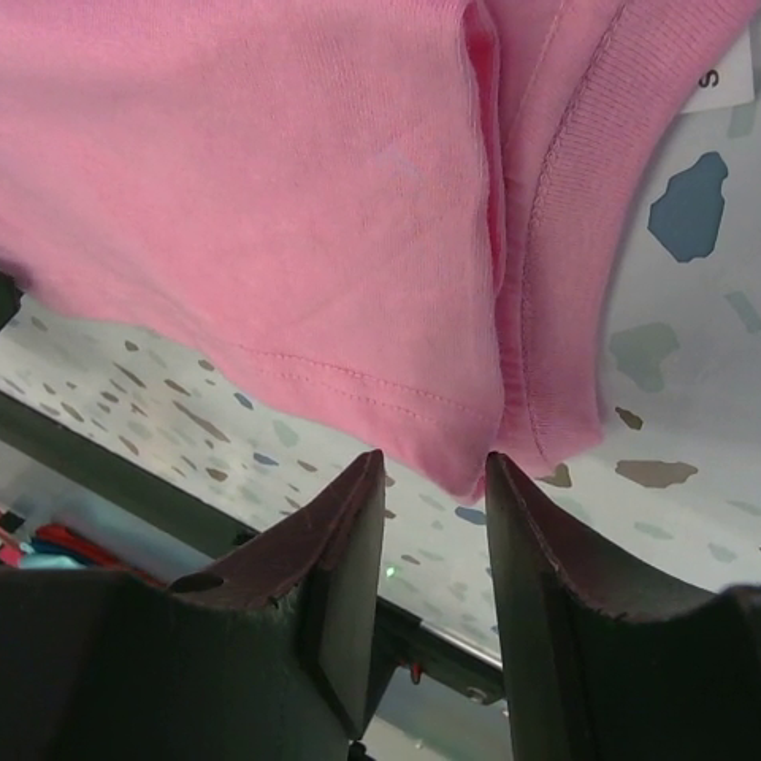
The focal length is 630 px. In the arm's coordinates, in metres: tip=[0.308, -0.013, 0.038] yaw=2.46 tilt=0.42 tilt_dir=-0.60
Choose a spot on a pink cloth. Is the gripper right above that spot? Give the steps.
Pink cloth: at (259, 181)
Going straight down, the gripper lands at: (454, 424)
Offset right in the picture ≈ -0.045 m
Offset up in the picture ≈ 0.056 m
Picture right, in the arm's axes = (cos(yaw), sin(yaw)) = (cos(2.46), sin(2.46)) = (-0.777, 0.630)
Picture up, in the arm's axes = (-sin(yaw), cos(yaw)) = (-0.630, -0.777)
Move = offset right * picture right + offset up * picture up = -0.045 * (-0.777, 0.630) + 0.056 * (-0.630, -0.777) = (0.000, -0.072) m
New position = tip + move = (0.308, -0.013) + (0.000, -0.072) = (0.308, -0.085) m
Distance to move = sqrt(0.000^2 + (-0.072)^2) = 0.072 m
Lined up (within 0.02 m)? 0.072 >= 0.02, so no
